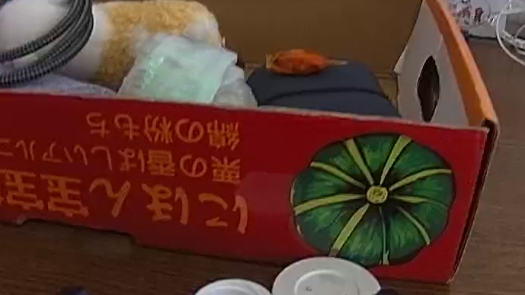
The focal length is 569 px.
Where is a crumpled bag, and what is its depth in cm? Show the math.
Pixel: (185, 70)
Endpoints: (133, 65), (245, 75)
Size in pixels = √((245 - 133)² + (75 - 65)²) = 112 px
True size ≈ 4.9 cm
Depth = focal length · true size / size in pixels = 569 · 4.9 / 112 = 24.9 cm
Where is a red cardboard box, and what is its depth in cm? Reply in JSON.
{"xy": [117, 169], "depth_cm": 21.7}
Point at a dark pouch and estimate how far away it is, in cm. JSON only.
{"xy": [323, 87], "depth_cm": 26.9}
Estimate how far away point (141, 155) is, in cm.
21.1
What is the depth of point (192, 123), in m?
0.199
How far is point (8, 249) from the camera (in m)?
0.237
